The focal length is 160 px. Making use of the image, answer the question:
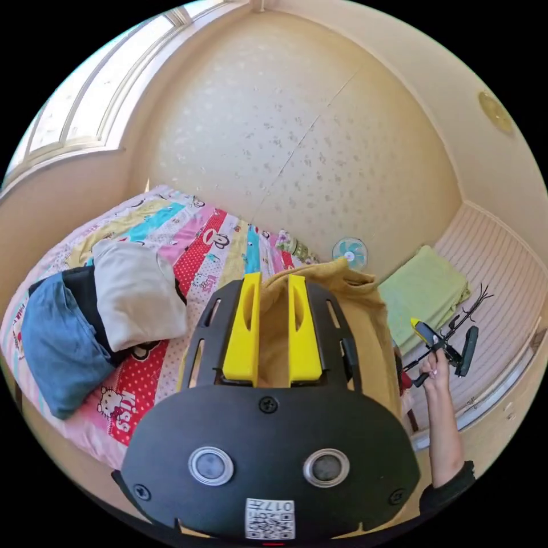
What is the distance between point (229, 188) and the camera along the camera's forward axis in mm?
1357

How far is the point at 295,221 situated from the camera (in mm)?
1626

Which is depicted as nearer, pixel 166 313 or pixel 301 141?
pixel 166 313

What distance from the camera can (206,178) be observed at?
1.265 metres

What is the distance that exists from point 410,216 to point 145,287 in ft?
8.706

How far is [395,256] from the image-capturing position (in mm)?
2024

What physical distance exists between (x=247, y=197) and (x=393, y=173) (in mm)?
1660

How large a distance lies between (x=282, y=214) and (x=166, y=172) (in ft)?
4.194

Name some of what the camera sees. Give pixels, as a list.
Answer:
- light brown thermal shirt [357, 319]

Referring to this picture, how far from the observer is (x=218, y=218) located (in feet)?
4.191

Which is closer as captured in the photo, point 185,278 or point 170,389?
point 170,389

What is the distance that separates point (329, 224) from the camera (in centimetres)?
166.8

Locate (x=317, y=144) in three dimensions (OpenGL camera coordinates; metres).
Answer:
(0.371, 1.250, -1.150)

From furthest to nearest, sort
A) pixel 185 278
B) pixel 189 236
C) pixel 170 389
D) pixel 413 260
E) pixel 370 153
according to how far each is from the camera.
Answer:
pixel 413 260
pixel 370 153
pixel 189 236
pixel 185 278
pixel 170 389

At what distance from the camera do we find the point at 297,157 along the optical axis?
122.6 centimetres

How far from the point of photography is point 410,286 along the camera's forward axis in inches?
73.72

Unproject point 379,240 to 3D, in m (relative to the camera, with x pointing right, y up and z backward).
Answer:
(1.352, 0.523, -1.844)

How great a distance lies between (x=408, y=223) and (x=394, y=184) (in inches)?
24.85
